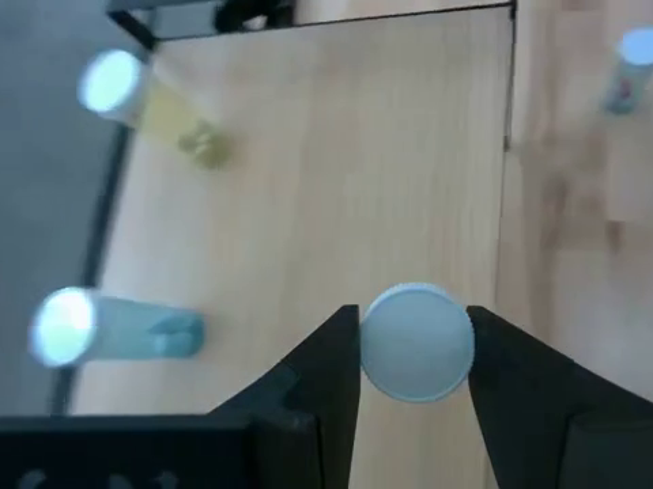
I want the depth gap: how far behind point (600, 337) is point (61, 237)?
Answer:
roughly 129.9 cm
Point (426, 246) — depth?
Answer:
roughly 18.1 cm
Between point (565, 156) and point (42, 317), what's closest to the camera?
Answer:
point (42, 317)
What's the camera depth reading for point (250, 80)?
Answer:
roughly 23.5 cm
Distance of point (51, 178) from the lens?
Answer:
roughly 165.5 cm
Measure the straight-line distance from point (426, 246) to point (600, 337).
Answer:
roughly 17.5 cm
Roughly how far is point (42, 317) from point (565, 156) in the actual scene?
Answer:
roughly 31.9 cm
